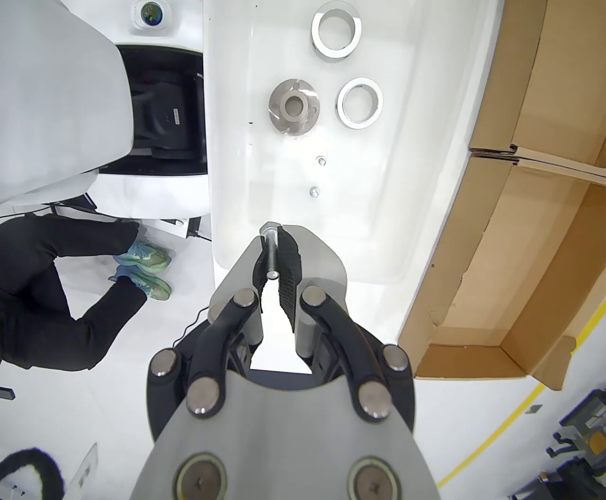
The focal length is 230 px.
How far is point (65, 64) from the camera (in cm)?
19.1
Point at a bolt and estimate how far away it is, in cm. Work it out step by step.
Location: (268, 231)
Endpoints: (269, 222), (269, 279)
Apparent span = 279 - 222 = 57 px
Actual span: about 3.4 cm
Distance = focal length * actual span / apparent span = 230 * 3.4 / 57 = 13.7 cm
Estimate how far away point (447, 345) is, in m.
0.39
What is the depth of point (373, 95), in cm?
23.8
